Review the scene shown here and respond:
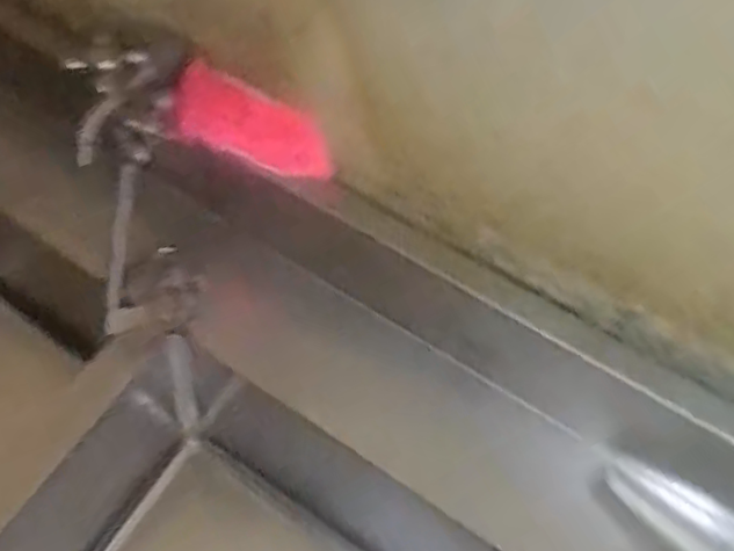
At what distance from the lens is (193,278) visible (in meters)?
0.670

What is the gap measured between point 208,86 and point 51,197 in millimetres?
466

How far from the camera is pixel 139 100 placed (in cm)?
59.3

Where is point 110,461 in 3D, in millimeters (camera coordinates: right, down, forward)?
(-323, 235, 875)

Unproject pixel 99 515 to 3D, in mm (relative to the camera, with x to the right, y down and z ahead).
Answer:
(-332, 299, 858)

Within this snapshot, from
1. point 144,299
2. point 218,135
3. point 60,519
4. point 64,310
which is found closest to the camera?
point 218,135

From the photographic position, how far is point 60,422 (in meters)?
0.630

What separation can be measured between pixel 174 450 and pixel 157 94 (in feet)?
1.563

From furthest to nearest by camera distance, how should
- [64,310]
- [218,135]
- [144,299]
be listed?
[64,310]
[144,299]
[218,135]

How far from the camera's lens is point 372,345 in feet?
2.355

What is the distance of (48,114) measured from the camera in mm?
846

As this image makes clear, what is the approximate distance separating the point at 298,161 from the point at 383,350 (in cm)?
21.8

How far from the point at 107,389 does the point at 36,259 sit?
0.474m

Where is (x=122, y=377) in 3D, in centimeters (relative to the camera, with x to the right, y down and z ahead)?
(-22.2, 9.3, 62.8)

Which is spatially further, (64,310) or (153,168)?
(64,310)

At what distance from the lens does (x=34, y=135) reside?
863 millimetres

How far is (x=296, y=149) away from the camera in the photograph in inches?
23.60

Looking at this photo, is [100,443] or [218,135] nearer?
[218,135]

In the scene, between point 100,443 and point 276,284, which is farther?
point 100,443

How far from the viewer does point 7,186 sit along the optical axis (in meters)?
0.913

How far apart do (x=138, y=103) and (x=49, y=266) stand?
527mm

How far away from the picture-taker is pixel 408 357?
720mm

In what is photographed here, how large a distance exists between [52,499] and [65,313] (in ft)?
1.039
